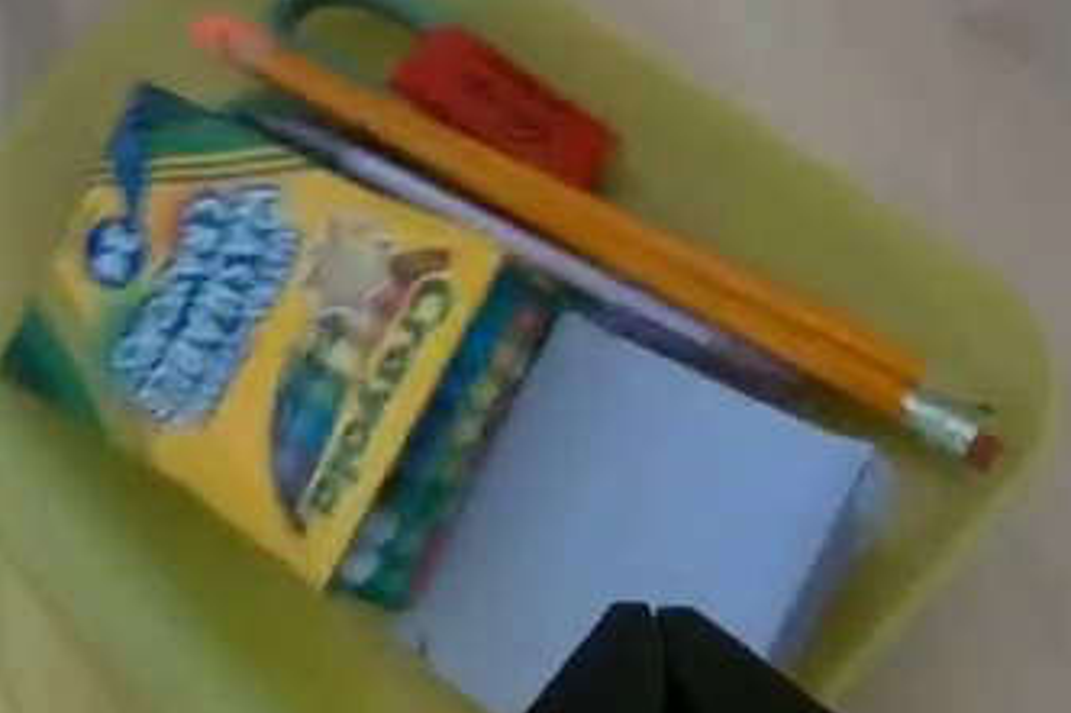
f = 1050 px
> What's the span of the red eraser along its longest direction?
Probably 51 mm.
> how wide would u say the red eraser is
I'd put it at 19 mm.
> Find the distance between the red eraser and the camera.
Roughly 226 mm from the viewpoint.
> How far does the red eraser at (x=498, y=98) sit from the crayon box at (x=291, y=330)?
Estimated: 72 mm.
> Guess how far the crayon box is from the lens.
That's 197 mm.
